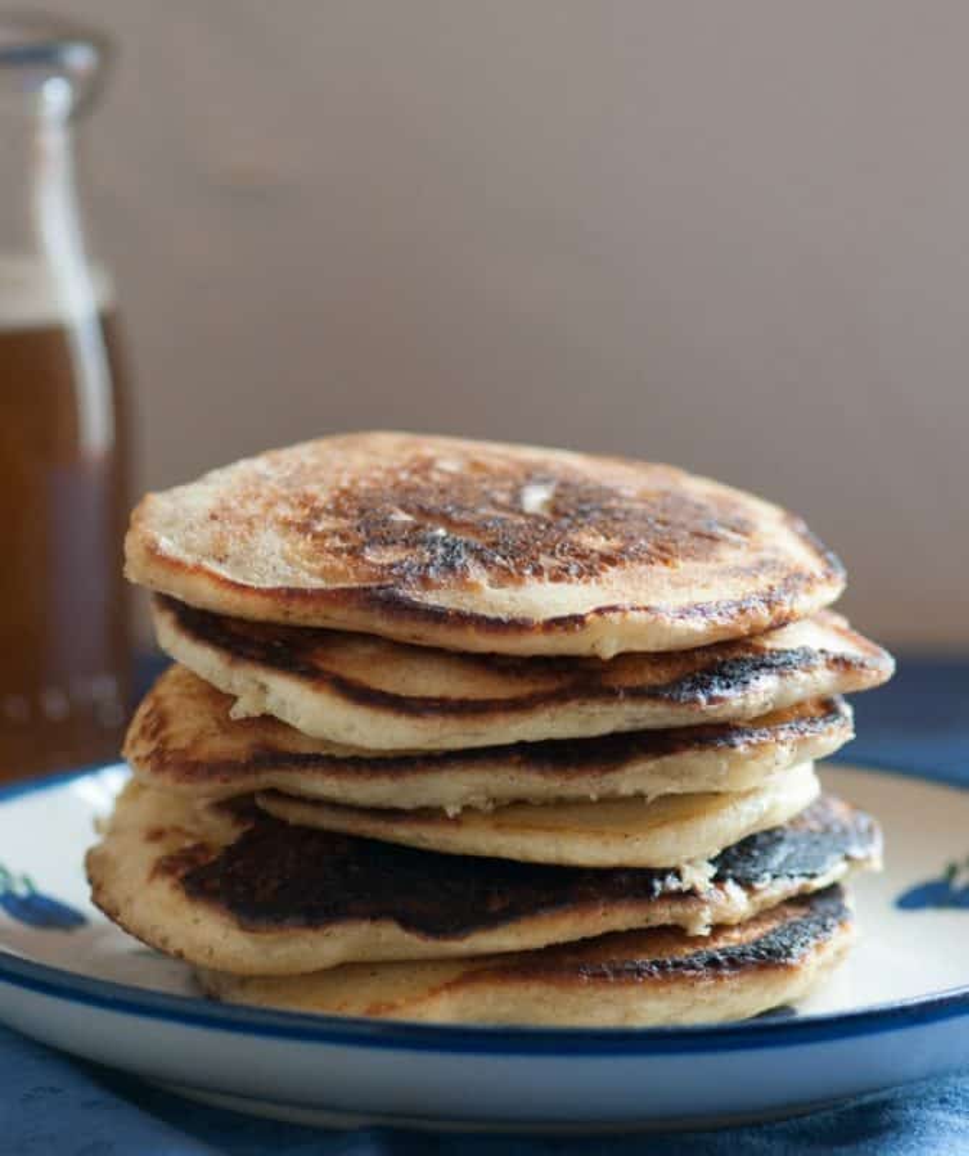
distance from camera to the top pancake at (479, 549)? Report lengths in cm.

46.7

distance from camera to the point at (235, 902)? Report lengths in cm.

46.0

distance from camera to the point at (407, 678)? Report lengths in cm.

44.8

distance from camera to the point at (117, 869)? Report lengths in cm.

49.0

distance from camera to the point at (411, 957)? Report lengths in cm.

45.3

